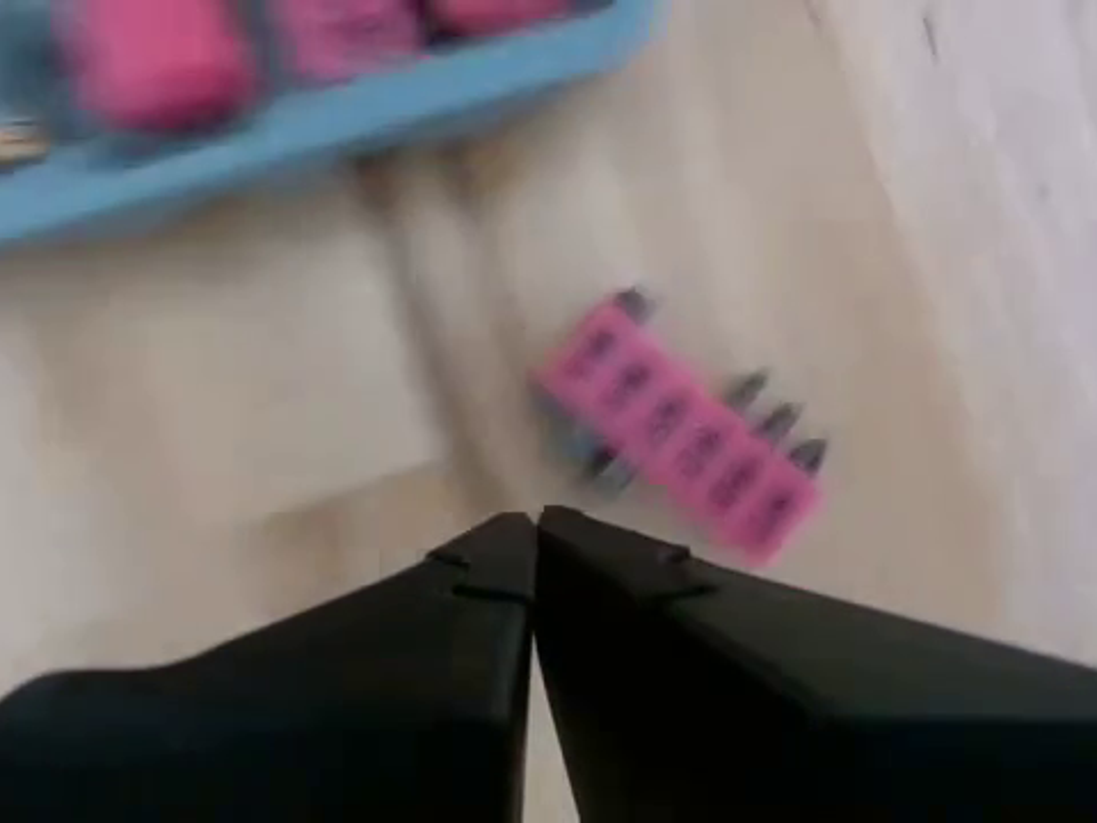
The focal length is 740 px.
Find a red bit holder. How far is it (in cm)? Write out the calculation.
Position in the image: (618, 385)
Edge pixels: (570, 340), (812, 508)
Size in pixels = √((812 - 570)² + (508 - 340)²) = 295 px
Physical size ≈ 5.0 cm
Depth = focal length · physical size / size in pixels = 740 · 5.0 / 295 = 12.5 cm
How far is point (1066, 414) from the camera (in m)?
0.127
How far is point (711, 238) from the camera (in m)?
0.127
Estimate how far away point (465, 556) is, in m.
0.078
